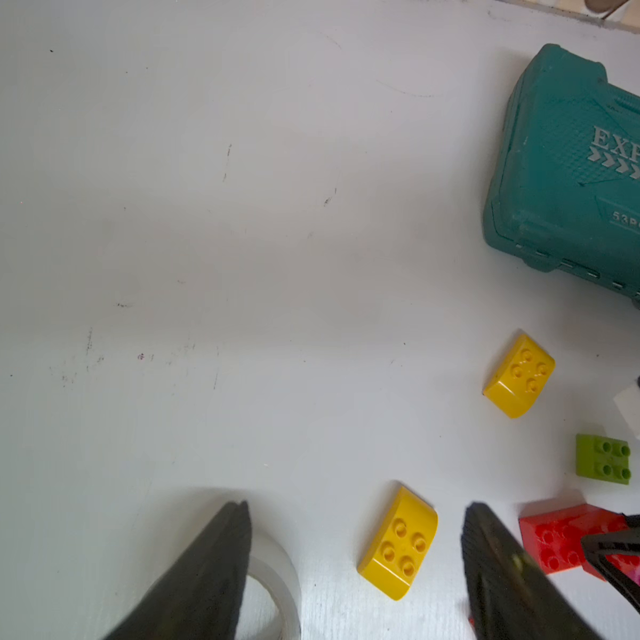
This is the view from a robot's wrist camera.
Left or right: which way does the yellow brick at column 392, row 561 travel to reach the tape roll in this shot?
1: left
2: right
1
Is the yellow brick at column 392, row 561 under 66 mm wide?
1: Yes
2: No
1
